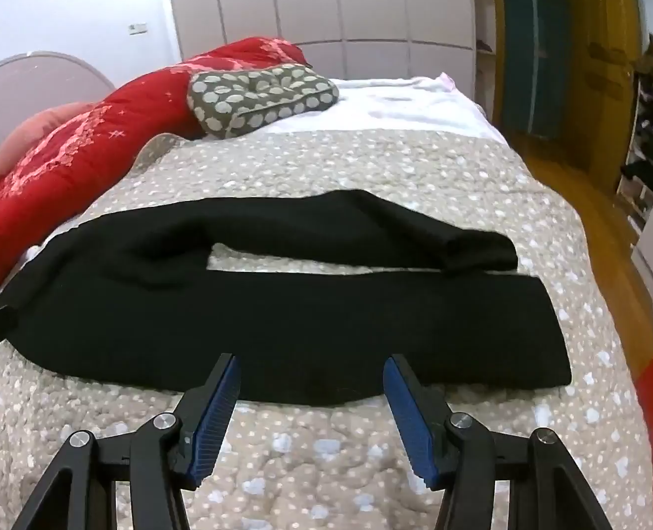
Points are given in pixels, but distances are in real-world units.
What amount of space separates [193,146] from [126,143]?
0.518 feet

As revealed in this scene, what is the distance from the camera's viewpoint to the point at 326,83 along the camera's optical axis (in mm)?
781

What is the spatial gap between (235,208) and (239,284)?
0.099m

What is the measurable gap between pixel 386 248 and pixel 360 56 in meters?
1.950

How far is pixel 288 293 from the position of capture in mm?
243

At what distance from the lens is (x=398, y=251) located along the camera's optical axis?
0.262 m

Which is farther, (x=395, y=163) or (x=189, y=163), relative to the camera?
(x=189, y=163)

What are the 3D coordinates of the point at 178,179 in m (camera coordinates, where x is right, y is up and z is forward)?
(-0.256, 0.154, 0.479)

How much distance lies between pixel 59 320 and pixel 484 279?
1.316 feet

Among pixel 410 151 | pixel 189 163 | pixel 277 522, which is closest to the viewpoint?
pixel 277 522

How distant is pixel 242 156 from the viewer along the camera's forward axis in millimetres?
496

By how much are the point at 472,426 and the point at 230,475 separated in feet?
0.467

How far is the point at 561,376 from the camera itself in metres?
0.156

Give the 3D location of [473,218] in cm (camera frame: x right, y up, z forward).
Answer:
(16.6, 5.4, 31.5)

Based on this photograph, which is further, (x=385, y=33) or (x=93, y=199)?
(x=385, y=33)

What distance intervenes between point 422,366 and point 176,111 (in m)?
0.745

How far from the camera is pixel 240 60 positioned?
90.8 centimetres

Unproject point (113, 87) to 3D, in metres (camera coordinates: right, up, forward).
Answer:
(-1.242, 1.102, 1.281)

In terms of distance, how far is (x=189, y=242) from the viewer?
0.963ft

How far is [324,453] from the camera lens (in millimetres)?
151

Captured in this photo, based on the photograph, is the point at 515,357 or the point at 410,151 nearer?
the point at 515,357

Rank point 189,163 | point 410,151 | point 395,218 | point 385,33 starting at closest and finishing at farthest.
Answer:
point 395,218
point 410,151
point 189,163
point 385,33

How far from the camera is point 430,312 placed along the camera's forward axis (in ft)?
0.686
